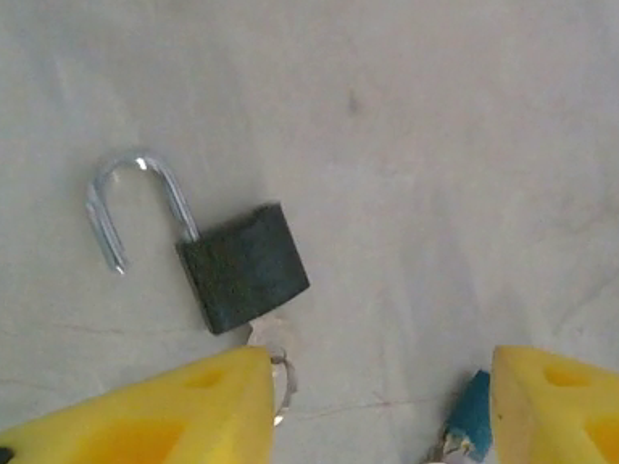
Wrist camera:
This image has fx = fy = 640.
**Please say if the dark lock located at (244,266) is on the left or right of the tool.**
Left

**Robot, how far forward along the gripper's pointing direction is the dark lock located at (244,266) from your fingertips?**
About 0.078 metres

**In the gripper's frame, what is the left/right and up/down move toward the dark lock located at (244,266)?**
0.038 metres left, 0.039 metres down

